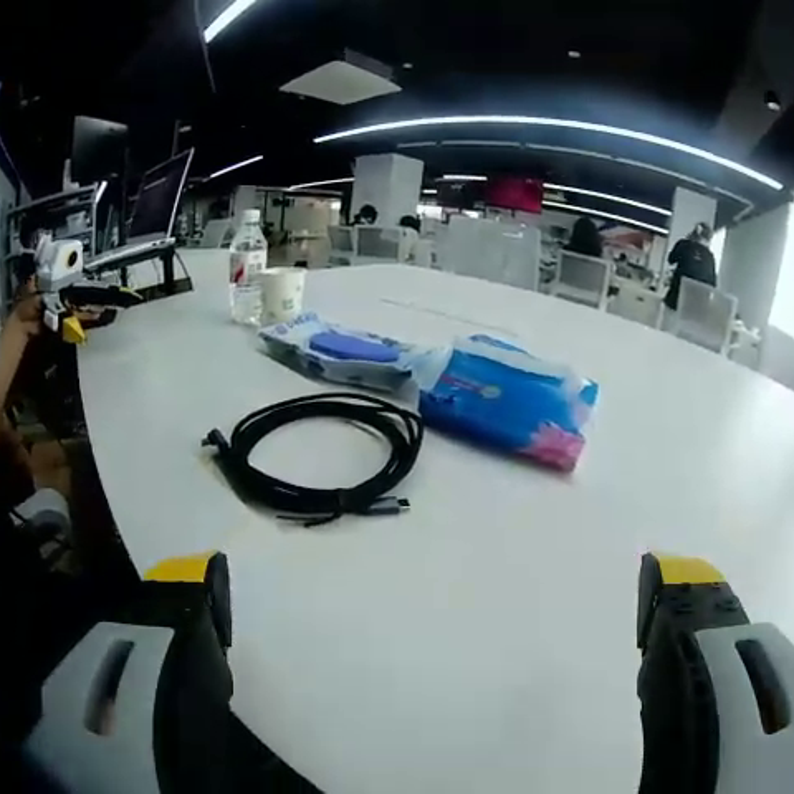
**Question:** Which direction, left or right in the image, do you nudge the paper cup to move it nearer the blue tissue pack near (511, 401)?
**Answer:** Right

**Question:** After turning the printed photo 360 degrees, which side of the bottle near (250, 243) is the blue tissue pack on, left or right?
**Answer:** Right

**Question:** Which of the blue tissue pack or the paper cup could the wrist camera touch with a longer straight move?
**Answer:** The paper cup

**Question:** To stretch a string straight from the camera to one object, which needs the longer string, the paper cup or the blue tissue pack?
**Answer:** The paper cup

